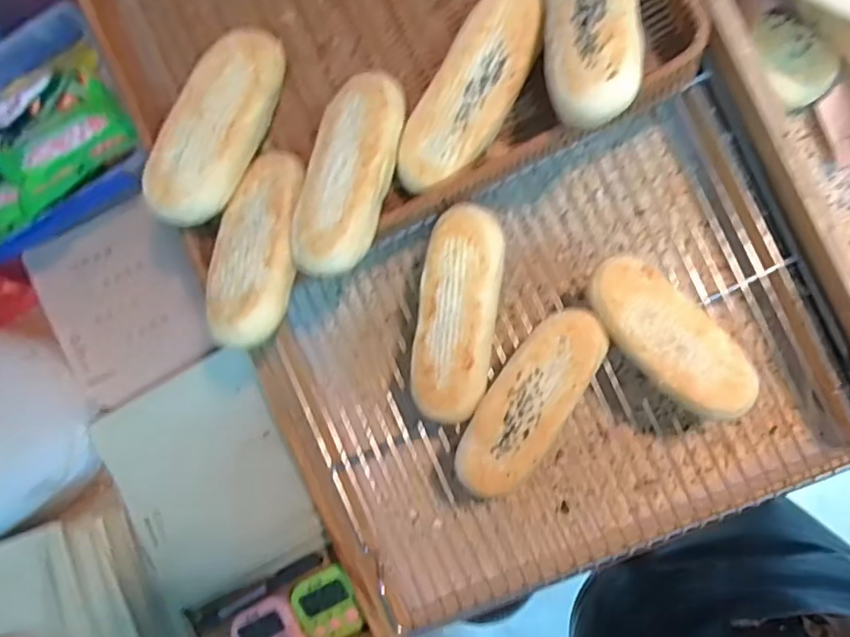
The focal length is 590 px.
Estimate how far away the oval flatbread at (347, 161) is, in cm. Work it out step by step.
Edge pixels: (379, 71), (318, 276)
Real size ≈ 15.1 cm
Size in the image = √((379 − 318)² + (276 − 71)²) = 214 px
Depth = focal length × real size ÷ size in the image = 590 × 15.1 ÷ 214 = 41.6 cm
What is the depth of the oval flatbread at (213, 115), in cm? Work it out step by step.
Edge pixels: (268, 31), (164, 222)
Real size ≈ 16.0 cm
Size in the image = √((268 − 164)² + (222 − 31)²) = 217 px
Depth = focal length × real size ÷ size in the image = 590 × 16.0 ÷ 217 = 43.5 cm
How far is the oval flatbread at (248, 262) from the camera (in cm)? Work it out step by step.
Edge pixels: (279, 151), (234, 348)
Real size ≈ 14.4 cm
Size in the image = √((279 − 234)² + (348 − 151)²) = 202 px
Depth = focal length × real size ÷ size in the image = 590 × 14.4 ÷ 202 = 42.1 cm
